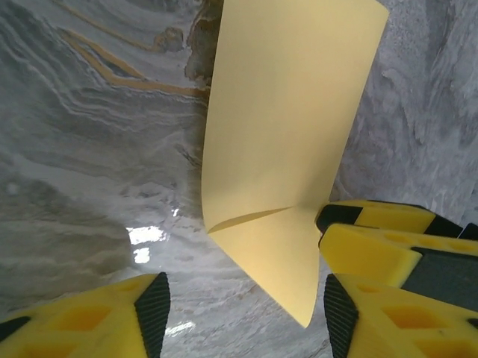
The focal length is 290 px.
Can you tell me the distance from the gripper's fingers to the yellow sheet at (294, 59)? Use cm. Tell me briefly. Something like 9.0cm.
